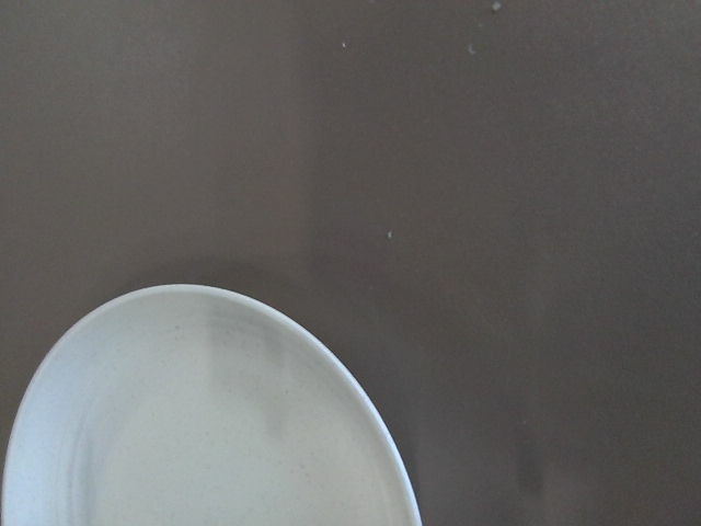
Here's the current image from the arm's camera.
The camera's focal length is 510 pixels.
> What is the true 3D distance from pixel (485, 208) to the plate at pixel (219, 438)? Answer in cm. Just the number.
14.4
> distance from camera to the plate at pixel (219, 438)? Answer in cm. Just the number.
21.5
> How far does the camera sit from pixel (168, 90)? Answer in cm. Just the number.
23.9
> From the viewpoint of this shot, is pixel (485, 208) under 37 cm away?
yes
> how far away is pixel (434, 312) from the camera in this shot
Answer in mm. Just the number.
188
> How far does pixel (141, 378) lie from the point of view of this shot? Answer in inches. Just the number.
9.0
